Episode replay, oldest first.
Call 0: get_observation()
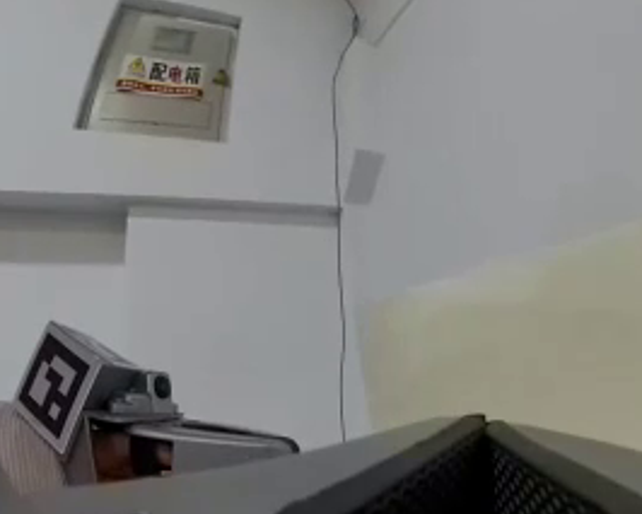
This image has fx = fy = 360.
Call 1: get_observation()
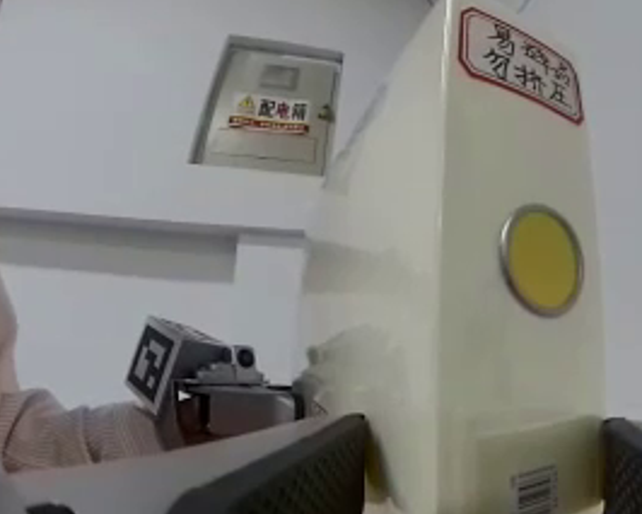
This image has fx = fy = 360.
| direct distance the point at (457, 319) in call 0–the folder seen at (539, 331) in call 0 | 51 millimeters. |
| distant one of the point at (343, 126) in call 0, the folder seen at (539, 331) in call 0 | The point at (343, 126) in call 0. |
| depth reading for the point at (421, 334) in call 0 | 211 millimeters. |
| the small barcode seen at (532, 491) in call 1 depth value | 75 millimeters. |
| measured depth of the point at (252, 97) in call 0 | 1191 millimeters. |
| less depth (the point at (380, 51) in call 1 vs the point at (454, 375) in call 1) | The point at (454, 375) in call 1. |
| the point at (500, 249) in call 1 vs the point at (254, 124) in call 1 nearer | The point at (500, 249) in call 1. |
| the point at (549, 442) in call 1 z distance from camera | 76 millimeters. |
